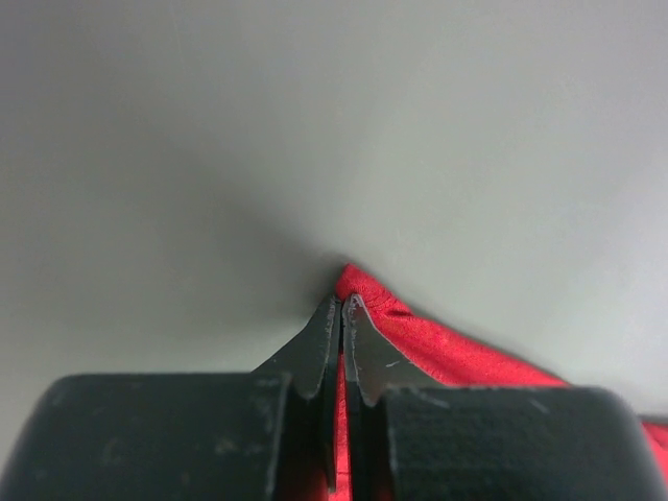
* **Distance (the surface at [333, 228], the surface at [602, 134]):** 14.7 cm
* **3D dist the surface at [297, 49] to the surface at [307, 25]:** 0.7 cm
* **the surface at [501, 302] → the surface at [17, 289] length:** 19.1 cm
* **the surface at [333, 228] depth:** 14.4 cm
